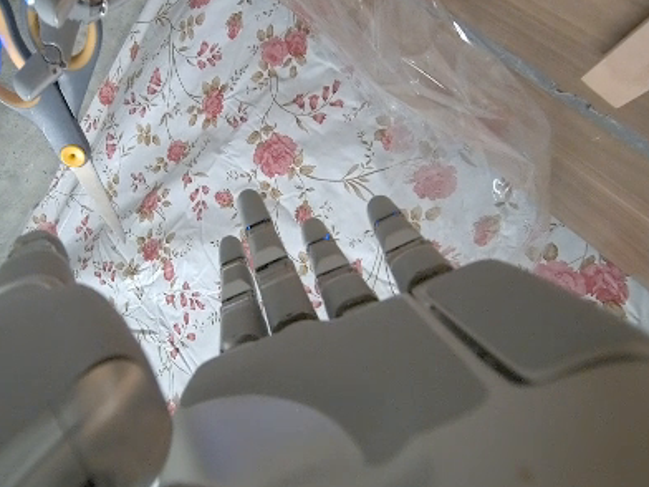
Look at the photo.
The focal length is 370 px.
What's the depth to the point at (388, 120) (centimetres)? Approximately 65.8 cm.
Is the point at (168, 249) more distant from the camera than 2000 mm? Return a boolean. False
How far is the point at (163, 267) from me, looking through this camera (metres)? Approximately 0.734 m.
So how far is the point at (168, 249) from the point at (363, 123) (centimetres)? Approximately 44.7 cm.
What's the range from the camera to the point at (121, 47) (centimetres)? Approximately 83.0 cm.
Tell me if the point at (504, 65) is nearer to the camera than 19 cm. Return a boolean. False
